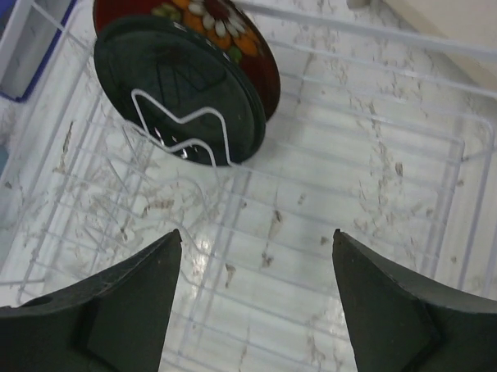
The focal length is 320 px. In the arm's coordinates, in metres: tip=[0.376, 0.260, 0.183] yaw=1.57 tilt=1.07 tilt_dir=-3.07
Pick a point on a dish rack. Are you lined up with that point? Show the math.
Dish rack: at (388, 150)
Where the gripper would land if lowered straight down: (278, 251)
Error right in the image ≈ 0.110 m
Error up in the image ≈ 0.097 m
Image right, in the arm's axes = (cos(yaw), sin(yaw)) = (cos(1.57), sin(1.57)) = (0.001, 1.000)
Image up, in the arm's axes = (-sin(yaw), cos(yaw)) = (-1.000, 0.001)
Move = error right * image right + error up * image up = 0.110 * (0.001, 1.000) + 0.097 * (-1.000, 0.001) = (-0.097, 0.110) m
Goal = tip + move = (0.376, 0.260) + (-0.097, 0.110) = (0.279, 0.370) m
Distance to move = sqrt((-0.097)^2 + 0.110^2) = 0.147 m
Lined up (within 0.02 m)? 0.147 >= 0.02, so no
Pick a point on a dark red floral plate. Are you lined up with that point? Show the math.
Dark red floral plate: at (215, 18)
Where the gripper would land if lowered straight down: (278, 251)
Error right in the image ≈ -0.031 m
Error up in the image ≈ 0.151 m
Image right, in the arm's axes = (cos(yaw), sin(yaw)) = (cos(1.57), sin(1.57)) = (0.001, 1.000)
Image up, in the arm's axes = (-sin(yaw), cos(yaw)) = (-1.000, 0.001)
Move = error right * image right + error up * image up = -0.031 * (0.001, 1.000) + 0.151 * (-1.000, 0.001) = (-0.151, -0.031) m
Goal = tip + move = (0.376, 0.260) + (-0.151, -0.031) = (0.225, 0.229) m
Distance to move = sqrt((-0.151)^2 + (-0.031)^2) = 0.154 m
Lined up (within 0.02 m)? 0.154 >= 0.02, so no
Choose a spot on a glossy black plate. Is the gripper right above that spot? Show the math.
Glossy black plate: at (152, 55)
Where the gripper would land if lowered straight down: (278, 251)
Error right in the image ≈ -0.078 m
Error up in the image ≈ 0.133 m
Image right, in the arm's axes = (cos(yaw), sin(yaw)) = (cos(1.57), sin(1.57)) = (0.001, 1.000)
Image up, in the arm's axes = (-sin(yaw), cos(yaw)) = (-1.000, 0.001)
Move = error right * image right + error up * image up = -0.078 * (0.001, 1.000) + 0.133 * (-1.000, 0.001) = (-0.133, -0.078) m
Goal = tip + move = (0.376, 0.260) + (-0.133, -0.078) = (0.243, 0.182) m
Distance to move = sqrt((-0.133)^2 + (-0.078)^2) = 0.154 m
Lined up (within 0.02 m)? 0.154 >= 0.02, so no
